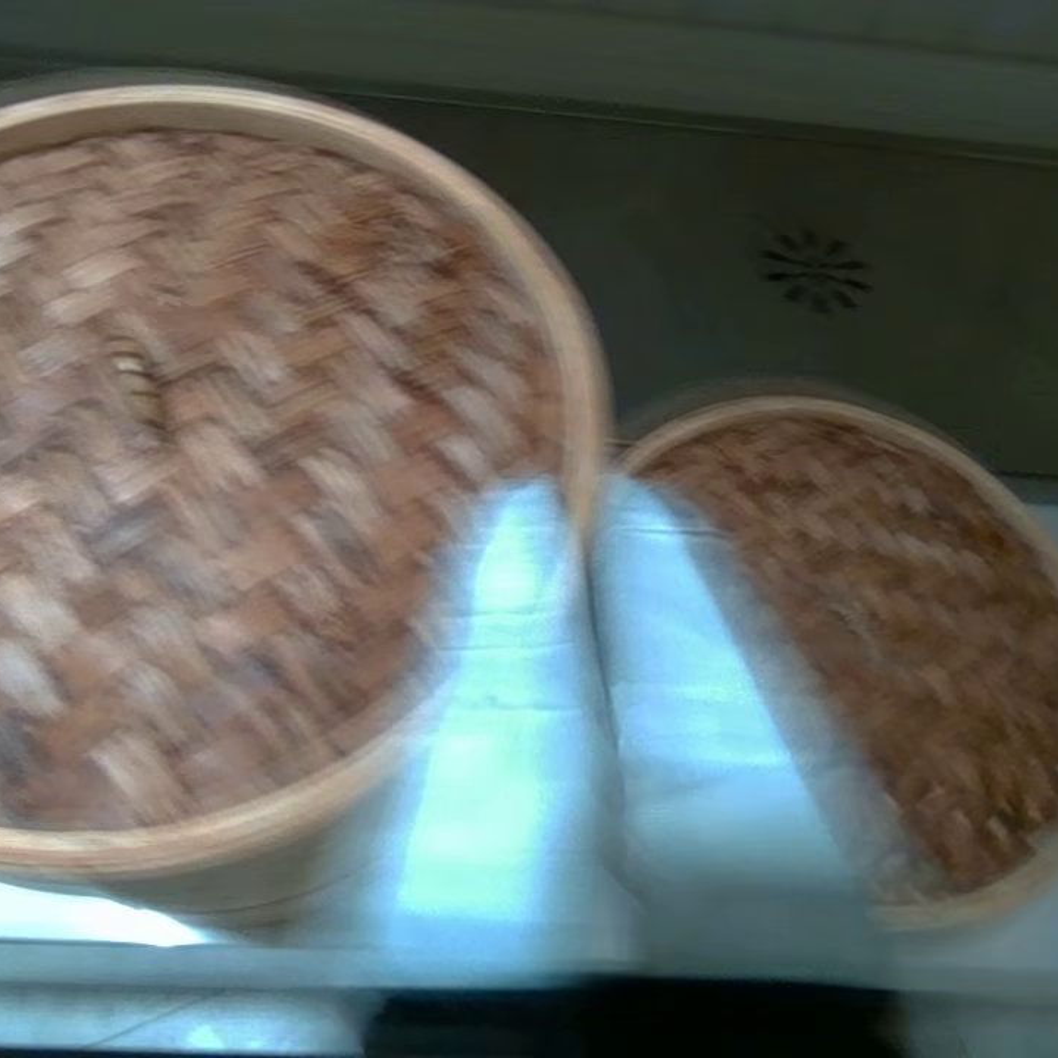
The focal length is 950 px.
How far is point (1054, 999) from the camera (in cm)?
50.5
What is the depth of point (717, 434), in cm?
52.5
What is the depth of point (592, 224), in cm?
73.0
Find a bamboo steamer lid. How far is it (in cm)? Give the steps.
Pixel: (907, 570)
Edge pixels: (776, 395), (1054, 876)
Span in the image = √((1054 - 776)² + (876 - 395)²) = 556 px
True span ≈ 27.4 cm
Depth = focal length × true span / span in the image = 950 × 27.4 / 556 = 46.8 cm
